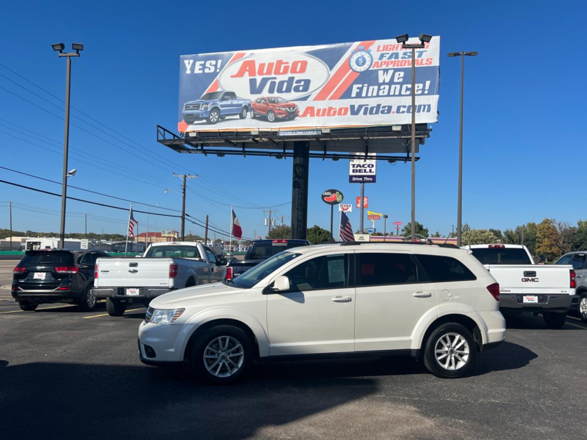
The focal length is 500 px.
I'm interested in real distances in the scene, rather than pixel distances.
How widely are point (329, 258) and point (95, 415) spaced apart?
3351 millimetres

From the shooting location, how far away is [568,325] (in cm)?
1241

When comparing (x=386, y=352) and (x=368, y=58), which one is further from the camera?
(x=368, y=58)

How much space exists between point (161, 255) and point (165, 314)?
26.5ft

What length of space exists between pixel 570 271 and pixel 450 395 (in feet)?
21.1

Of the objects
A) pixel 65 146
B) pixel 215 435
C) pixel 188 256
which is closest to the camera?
pixel 215 435

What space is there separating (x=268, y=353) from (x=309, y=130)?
62.6ft

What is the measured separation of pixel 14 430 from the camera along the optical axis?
4.66 meters

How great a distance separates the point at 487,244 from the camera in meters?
12.6

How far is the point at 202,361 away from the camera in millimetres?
6105

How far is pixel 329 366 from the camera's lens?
7.41 metres

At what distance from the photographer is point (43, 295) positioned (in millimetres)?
13156

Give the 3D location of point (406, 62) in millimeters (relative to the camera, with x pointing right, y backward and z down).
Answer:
(5339, -23500, -7456)

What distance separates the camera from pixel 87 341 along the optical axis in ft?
29.7

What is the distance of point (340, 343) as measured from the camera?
641cm

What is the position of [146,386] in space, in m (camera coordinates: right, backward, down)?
(-1.83, -6.18, 2.06)

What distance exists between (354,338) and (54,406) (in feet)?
11.7

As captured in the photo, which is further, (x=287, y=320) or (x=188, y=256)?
(x=188, y=256)

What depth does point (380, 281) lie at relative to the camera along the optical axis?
6715 millimetres

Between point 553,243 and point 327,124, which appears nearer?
point 327,124

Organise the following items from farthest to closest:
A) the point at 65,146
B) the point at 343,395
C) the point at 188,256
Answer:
1. the point at 65,146
2. the point at 188,256
3. the point at 343,395

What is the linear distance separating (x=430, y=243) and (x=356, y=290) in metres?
1.78

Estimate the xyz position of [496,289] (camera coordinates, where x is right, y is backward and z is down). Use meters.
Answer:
(2.86, -7.00, 0.98)
